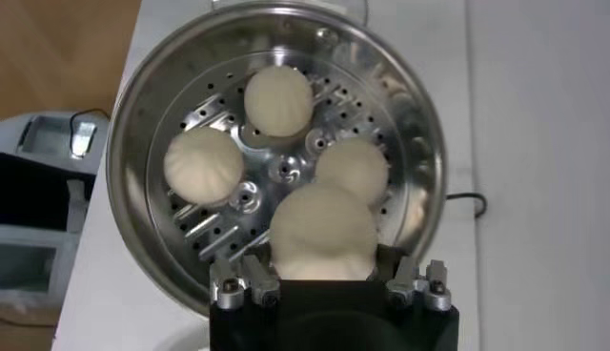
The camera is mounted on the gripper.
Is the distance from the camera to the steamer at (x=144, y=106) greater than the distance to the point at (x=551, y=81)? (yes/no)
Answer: no
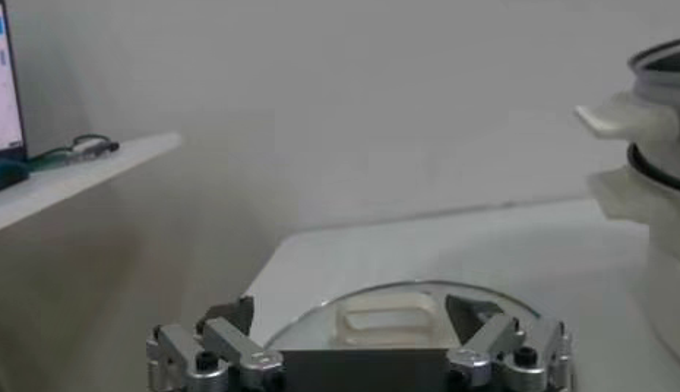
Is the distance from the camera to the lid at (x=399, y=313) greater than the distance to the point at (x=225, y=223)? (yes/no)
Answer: no
